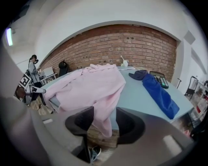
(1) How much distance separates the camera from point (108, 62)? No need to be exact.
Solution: 787 mm
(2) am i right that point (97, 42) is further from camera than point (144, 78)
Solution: yep
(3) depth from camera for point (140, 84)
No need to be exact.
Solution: 225 mm
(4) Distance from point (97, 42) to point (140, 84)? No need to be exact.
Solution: 864 mm
